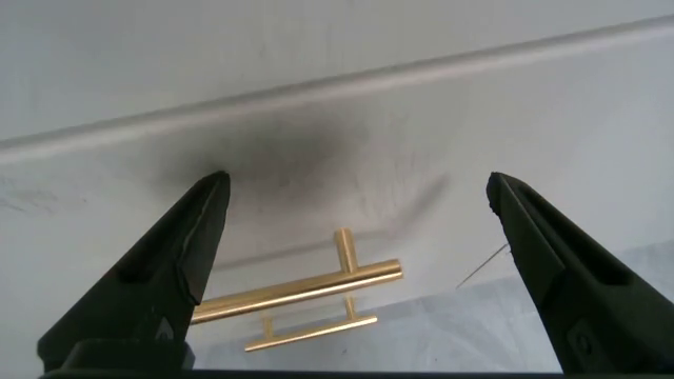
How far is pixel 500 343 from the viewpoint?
575mm

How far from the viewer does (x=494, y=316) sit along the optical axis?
0.591 metres

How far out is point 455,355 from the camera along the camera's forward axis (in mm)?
572

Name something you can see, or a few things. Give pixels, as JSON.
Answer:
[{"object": "gold handle", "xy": [305, 293]}]

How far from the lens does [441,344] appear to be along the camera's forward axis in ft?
1.907

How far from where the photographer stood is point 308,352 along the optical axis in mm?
589

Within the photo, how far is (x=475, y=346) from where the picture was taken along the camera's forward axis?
575 millimetres

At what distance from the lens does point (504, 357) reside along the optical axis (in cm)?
56.4
